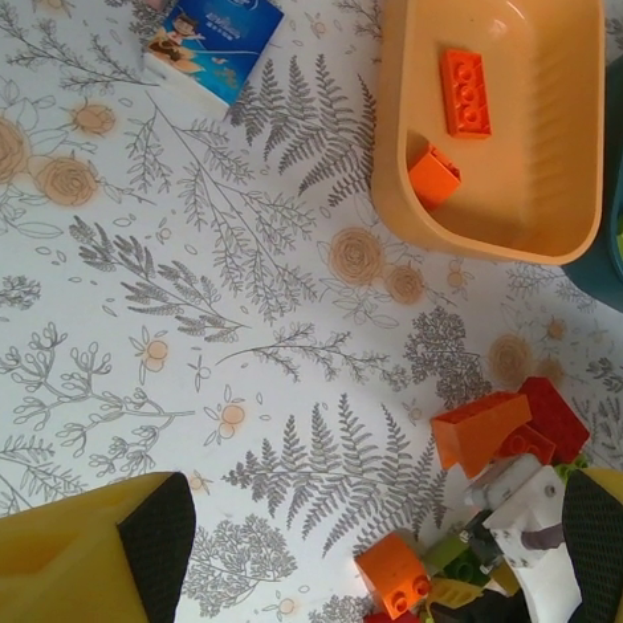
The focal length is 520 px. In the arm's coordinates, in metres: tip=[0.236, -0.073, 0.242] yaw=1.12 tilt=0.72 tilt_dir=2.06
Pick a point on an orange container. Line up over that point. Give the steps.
Orange container: at (526, 202)
Spot straight below the gripper: (195, 406)
Offset right in the picture ≈ 0.247 m
Offset up in the picture ≈ 0.148 m
Picture right, in the arm's axes = (cos(yaw), sin(yaw)) = (cos(1.12), sin(1.12)) = (0.436, 0.900)
Picture up, in the arm's axes = (-sin(yaw), cos(yaw)) = (-0.900, 0.436)
Move = offset right × picture right + offset up × picture up = 0.247 × (0.436, 0.900) + 0.148 × (-0.900, 0.436) = (-0.026, 0.287) m
Target = tip + move = (0.236, -0.073) + (-0.026, 0.287) = (0.210, 0.214) m
Distance to move = √((-0.026)² + 0.287²) = 0.288 m
Already lined up (within 0.02 m)? 0.288 ≥ 0.02, so no
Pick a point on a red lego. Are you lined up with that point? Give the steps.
Red lego: at (556, 423)
Spot straight below the gripper: (195, 406)
Offset right in the picture ≈ 0.256 m
Offset up in the picture ≈ -0.025 m
Picture right, in the arm's axes = (cos(yaw), sin(yaw)) = (cos(1.12), sin(1.12)) = (0.436, 0.900)
Picture up, in the arm's axes = (-sin(yaw), cos(yaw)) = (-0.900, 0.436)
Move = offset right × picture right + offset up × picture up = 0.256 × (0.436, 0.900) + (-0.025) × (-0.900, 0.436) = (0.134, 0.220) m
Target = tip + move = (0.236, -0.073) + (0.134, 0.220) = (0.370, 0.147) m
Distance to move = √(0.134² + 0.220²) = 0.258 m
Lined up (within 0.02 m)? 0.258 ≥ 0.02, so no
